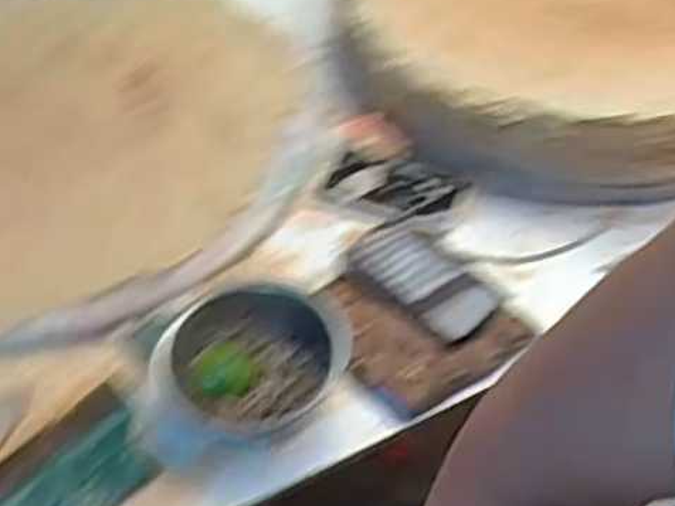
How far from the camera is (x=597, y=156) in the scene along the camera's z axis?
0.950 m

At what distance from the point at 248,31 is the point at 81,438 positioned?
2.059ft

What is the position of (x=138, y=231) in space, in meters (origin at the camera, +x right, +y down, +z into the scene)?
(-0.238, -0.026, 1.112)

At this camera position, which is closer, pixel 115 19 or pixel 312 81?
pixel 312 81

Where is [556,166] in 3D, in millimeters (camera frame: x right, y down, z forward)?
(234, -92, 969)

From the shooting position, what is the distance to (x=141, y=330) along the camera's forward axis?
0.908 m

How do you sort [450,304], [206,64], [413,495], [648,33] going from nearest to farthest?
[450,304] → [648,33] → [206,64] → [413,495]

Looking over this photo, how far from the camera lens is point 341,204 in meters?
1.014

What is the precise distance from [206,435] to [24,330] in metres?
0.235

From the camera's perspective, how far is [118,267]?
1.130 meters

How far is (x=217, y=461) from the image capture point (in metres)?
0.808

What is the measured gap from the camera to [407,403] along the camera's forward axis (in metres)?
0.840

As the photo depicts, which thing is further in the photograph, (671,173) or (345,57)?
(345,57)

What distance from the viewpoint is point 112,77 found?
117.9 centimetres

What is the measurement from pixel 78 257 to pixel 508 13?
1.951 ft

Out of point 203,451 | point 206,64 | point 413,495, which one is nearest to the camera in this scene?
point 203,451

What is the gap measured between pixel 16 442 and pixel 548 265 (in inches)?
21.00

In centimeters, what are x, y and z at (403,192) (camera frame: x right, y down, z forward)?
(7.3, -6.7, 101.0)

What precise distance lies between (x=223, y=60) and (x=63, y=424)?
531 mm

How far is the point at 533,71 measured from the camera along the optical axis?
41.38 inches

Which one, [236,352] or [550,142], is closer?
[236,352]

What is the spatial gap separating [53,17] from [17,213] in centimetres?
26.9

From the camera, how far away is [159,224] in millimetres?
1106
